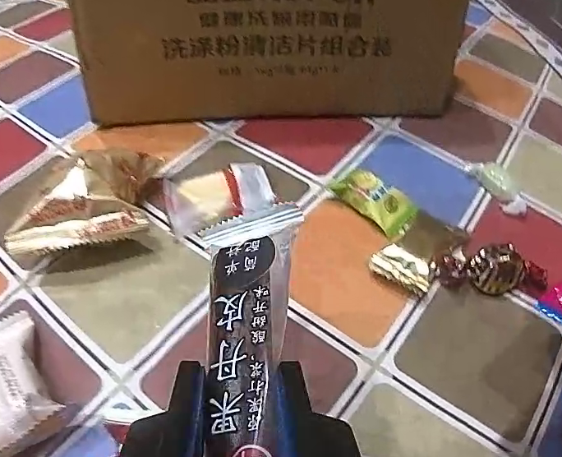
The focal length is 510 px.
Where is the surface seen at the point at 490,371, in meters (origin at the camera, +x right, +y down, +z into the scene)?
(0.092, 0.061, 0.201)

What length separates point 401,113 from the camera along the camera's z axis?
12.67 inches

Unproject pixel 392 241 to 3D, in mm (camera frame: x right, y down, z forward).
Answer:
(56, 6, 250)

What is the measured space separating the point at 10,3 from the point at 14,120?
0.286m

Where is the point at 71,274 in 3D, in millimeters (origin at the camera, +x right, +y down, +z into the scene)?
(-100, 22, 227)

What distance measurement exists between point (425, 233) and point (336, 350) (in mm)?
77

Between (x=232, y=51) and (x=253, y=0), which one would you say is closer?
(x=253, y=0)

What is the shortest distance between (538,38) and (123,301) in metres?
0.472

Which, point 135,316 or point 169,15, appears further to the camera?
point 169,15

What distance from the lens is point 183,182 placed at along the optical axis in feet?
0.857

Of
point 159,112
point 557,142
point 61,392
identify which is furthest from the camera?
point 557,142

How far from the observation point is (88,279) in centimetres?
22.5

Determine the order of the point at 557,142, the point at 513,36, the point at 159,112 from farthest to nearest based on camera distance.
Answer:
the point at 513,36 → the point at 557,142 → the point at 159,112

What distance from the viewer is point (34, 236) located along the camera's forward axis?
20.9 centimetres

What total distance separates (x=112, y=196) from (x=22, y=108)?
17.2 cm

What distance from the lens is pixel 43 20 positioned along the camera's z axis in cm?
44.2

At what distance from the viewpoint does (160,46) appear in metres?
0.265

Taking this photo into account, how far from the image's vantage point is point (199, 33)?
262mm

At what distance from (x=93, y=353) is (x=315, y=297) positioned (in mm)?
100

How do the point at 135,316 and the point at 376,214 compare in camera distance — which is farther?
the point at 376,214

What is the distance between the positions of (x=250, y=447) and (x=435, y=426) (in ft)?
0.366

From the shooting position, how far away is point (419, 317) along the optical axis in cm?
21.9

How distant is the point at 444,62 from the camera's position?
293 millimetres
